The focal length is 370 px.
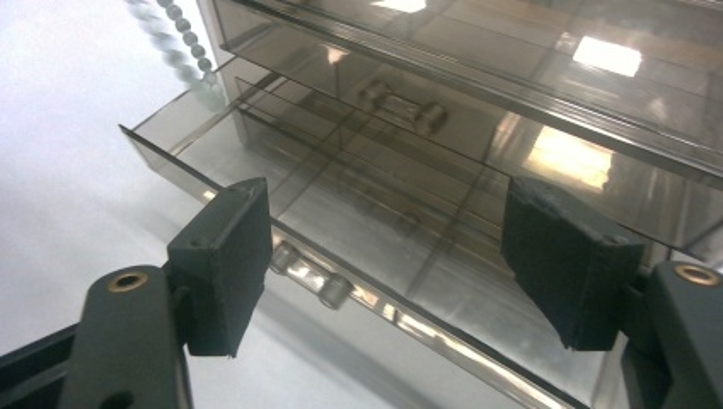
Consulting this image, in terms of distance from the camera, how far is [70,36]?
34.1 centimetres

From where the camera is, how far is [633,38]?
0.592ft

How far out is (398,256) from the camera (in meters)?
0.203

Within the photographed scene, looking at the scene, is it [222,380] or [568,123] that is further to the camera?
[222,380]

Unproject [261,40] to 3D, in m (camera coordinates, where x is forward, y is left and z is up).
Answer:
(0.175, 0.047, 0.078)

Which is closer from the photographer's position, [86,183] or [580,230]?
[580,230]

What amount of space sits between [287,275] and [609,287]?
0.347ft

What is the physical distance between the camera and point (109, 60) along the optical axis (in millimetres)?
318

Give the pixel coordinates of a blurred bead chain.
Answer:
[174,57]

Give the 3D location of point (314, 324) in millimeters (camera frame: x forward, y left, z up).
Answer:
(182, 23, -59)

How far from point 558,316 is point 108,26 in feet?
1.444

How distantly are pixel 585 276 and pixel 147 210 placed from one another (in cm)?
22.9

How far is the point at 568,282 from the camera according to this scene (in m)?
0.077

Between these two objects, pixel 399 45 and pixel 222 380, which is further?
pixel 222 380

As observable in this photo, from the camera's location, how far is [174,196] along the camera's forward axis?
0.749 feet

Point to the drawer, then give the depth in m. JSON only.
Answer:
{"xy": [341, 196], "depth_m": 0.223}

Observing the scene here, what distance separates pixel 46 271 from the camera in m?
0.196

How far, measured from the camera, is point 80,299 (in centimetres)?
18.7
